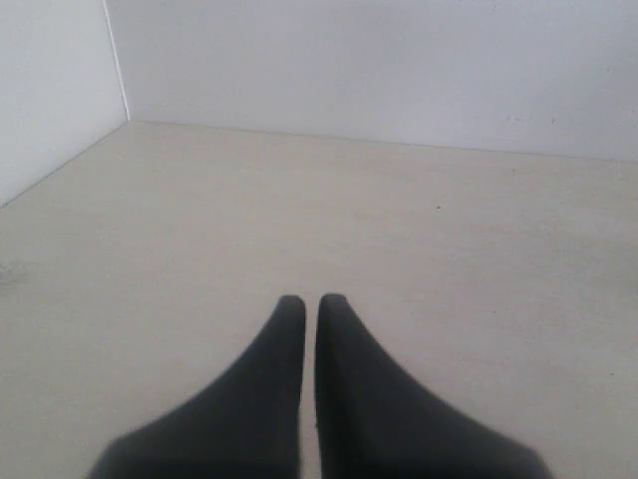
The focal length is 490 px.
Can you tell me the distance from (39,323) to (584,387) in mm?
412

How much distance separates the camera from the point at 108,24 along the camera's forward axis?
0.709m

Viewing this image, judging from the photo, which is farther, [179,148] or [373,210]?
[179,148]

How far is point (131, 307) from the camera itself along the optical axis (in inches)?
16.42

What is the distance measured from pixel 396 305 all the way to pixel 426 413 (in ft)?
1.138

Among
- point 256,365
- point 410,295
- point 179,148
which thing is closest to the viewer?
point 256,365

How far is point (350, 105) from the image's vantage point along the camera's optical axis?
68.7cm

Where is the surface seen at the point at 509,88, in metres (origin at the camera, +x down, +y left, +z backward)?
(-0.163, -0.244, -0.624)

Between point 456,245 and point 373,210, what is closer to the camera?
point 456,245

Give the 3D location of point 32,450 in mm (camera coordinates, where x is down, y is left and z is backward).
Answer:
(145, 177, -307)

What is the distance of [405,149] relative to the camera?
68.0cm

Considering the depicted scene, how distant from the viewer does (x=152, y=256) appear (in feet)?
1.573

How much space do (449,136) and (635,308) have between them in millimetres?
347

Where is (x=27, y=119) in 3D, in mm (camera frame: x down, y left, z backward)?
(-117, 347, -594)

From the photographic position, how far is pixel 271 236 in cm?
50.3

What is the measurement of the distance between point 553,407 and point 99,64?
686mm

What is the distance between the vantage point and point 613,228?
0.492 meters

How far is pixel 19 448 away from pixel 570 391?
14.03 inches

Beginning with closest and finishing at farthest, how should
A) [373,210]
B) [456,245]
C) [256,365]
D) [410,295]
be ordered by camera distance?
[256,365] → [410,295] → [456,245] → [373,210]

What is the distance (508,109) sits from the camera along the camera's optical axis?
2.096 ft

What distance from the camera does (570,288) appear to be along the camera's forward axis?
41.7cm

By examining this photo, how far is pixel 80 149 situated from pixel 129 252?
0.922 ft

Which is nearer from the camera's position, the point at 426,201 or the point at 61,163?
the point at 426,201
